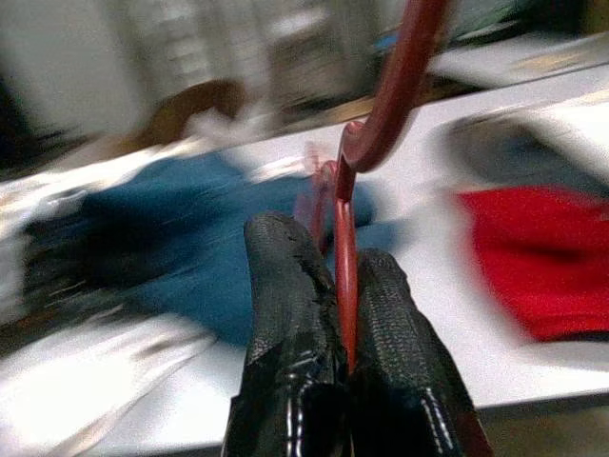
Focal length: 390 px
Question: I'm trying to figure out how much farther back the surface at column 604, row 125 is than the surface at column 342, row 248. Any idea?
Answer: 20.8 centimetres

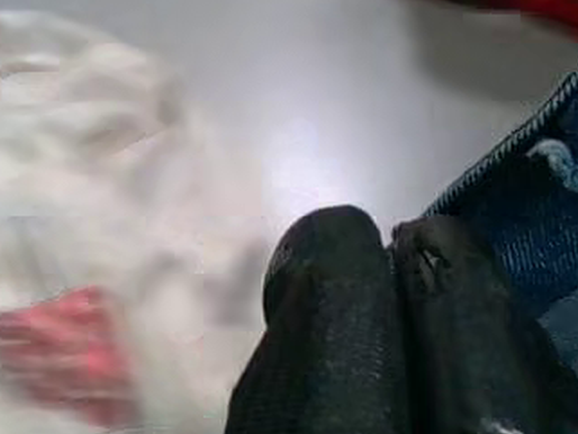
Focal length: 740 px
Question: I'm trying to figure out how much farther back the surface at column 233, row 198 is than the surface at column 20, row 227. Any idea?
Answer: 3.6 centimetres

